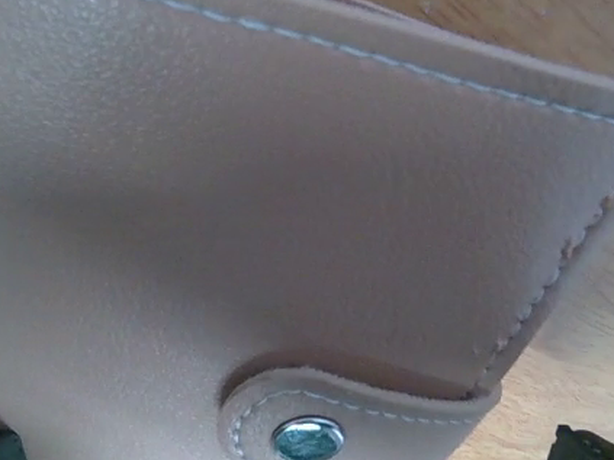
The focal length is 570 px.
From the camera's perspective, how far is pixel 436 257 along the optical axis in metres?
0.066

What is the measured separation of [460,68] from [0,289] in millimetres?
57

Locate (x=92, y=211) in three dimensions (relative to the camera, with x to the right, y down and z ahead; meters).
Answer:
(-0.023, -0.002, 0.061)

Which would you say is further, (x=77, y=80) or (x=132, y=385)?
(x=132, y=385)

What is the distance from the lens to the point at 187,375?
0.074m

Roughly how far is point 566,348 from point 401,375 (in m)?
0.051

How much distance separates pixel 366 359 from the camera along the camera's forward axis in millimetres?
73

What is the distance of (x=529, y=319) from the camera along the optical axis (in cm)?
7.2

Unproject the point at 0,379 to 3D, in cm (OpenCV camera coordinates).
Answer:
(-4.2, 2.1, 7.6)

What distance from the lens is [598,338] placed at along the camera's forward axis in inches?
4.30

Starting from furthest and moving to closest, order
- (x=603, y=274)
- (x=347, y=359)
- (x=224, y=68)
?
(x=603, y=274)
(x=347, y=359)
(x=224, y=68)

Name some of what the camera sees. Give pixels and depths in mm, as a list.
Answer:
- card holder (257, 248): 64 mm
- metal snap (308, 440): 78 mm

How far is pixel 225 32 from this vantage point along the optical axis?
0.051 metres

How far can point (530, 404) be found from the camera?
0.119 meters

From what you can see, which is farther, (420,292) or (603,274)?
(603,274)

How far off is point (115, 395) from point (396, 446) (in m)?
0.041

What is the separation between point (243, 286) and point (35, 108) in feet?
0.095

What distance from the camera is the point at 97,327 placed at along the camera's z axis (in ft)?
0.229
